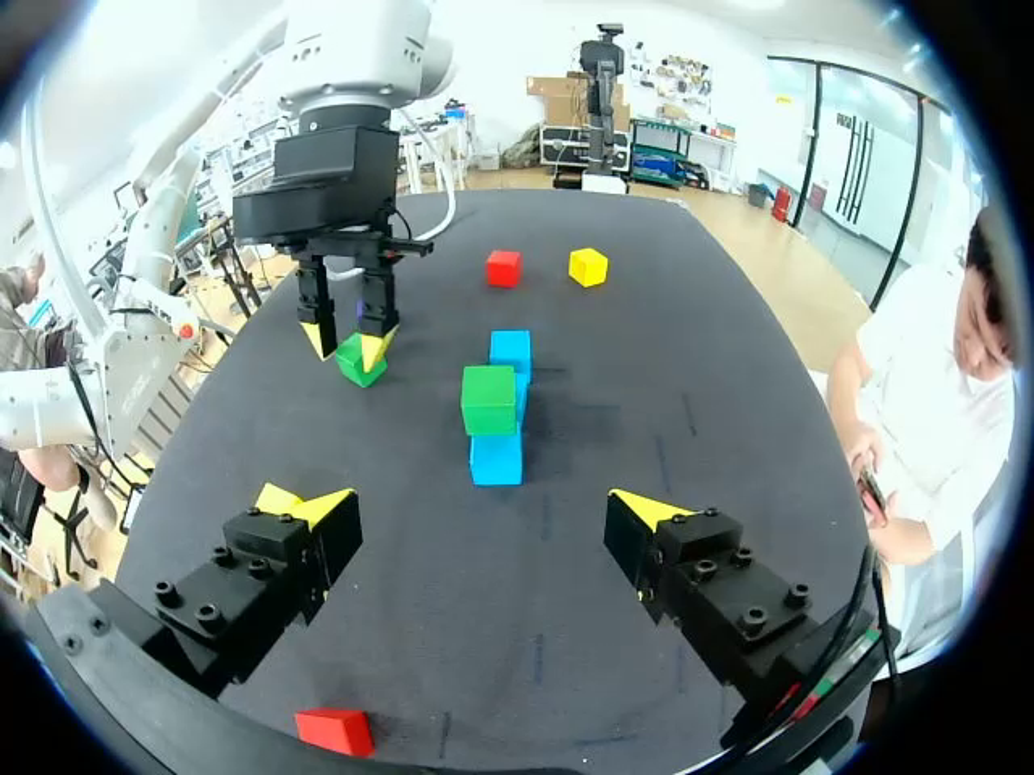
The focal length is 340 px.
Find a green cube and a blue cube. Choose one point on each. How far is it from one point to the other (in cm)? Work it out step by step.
Green cube: pixel (490, 386), depth ≈ 19.0 cm
Blue cube: pixel (511, 346), depth ≈ 25.5 cm
Difference across the image ≈ 3.2 cm
Depth difference = 25.5 − 19.0 = 6.5 cm
Straight-line distance = √(difference across the image² + depth difference²) = √(3.2² + 6.5²) = 7.2 cm
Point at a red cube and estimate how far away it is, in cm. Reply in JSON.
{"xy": [504, 262], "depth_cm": 34.4}
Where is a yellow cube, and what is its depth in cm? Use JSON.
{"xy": [587, 267], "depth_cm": 34.1}
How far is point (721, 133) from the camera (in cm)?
293.5
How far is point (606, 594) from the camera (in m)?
0.157
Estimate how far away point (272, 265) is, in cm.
225.3
